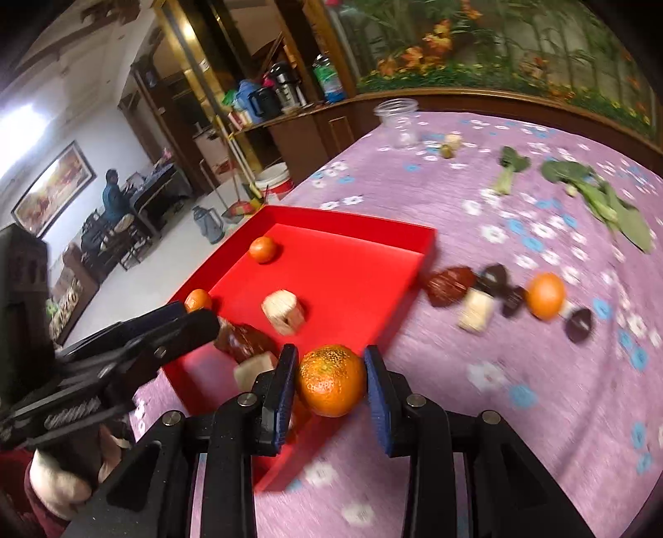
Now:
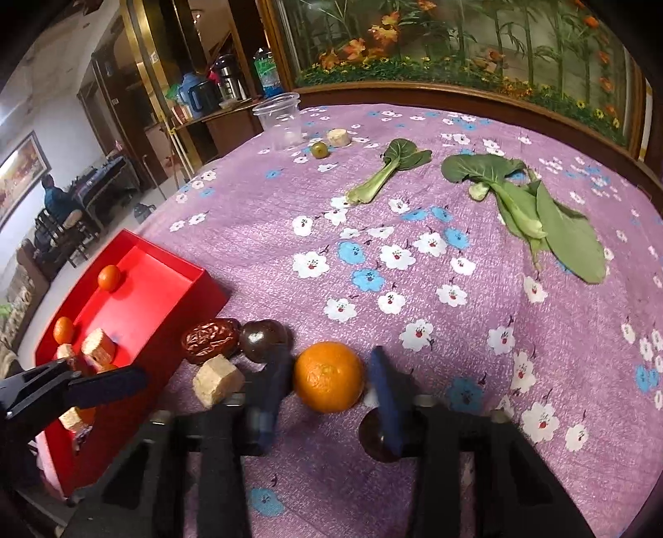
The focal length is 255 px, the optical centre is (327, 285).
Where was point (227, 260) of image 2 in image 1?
hidden
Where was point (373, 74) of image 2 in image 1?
[433, 81]
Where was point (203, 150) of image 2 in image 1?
[263, 155]
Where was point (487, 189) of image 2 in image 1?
[575, 188]
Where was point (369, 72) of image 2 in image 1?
[428, 79]
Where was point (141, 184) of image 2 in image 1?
[194, 190]
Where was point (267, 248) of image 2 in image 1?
[451, 222]
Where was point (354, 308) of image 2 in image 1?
[533, 261]
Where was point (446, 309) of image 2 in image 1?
[580, 262]
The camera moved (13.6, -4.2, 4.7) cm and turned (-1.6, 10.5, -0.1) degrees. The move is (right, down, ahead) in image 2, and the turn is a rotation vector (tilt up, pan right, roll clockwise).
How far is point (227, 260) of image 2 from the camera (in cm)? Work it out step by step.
In image 1: hidden, so can't triangulate
Depth ≈ 21.2 cm
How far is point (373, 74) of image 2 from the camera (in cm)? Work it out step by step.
In image 1: (433, 81)
Lens distortion: too large to triangulate
Depth ≈ 86.1 cm
